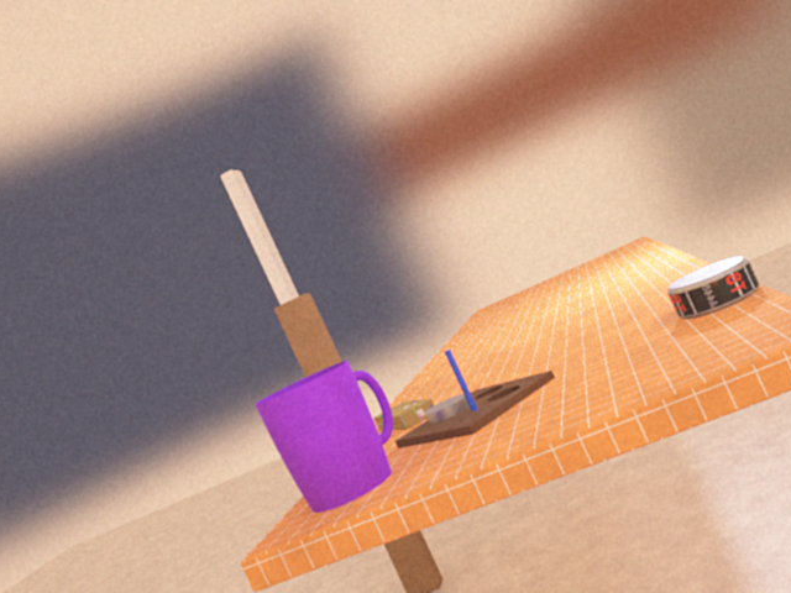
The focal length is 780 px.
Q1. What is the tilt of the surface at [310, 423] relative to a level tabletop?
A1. 88°

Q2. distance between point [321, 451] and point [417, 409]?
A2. 25.1 cm

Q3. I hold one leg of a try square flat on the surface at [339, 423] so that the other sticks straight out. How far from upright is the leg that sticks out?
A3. 88°

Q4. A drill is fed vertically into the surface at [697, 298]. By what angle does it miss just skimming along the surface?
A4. 0°

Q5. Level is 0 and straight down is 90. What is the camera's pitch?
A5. 0°

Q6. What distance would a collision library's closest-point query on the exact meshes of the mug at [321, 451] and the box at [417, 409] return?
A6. 13.3 cm

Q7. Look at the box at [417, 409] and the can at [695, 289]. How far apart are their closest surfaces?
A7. 29.4 cm

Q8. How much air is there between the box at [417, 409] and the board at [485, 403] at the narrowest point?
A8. 4.8 cm

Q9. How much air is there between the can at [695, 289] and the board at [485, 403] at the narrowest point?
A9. 14.2 cm

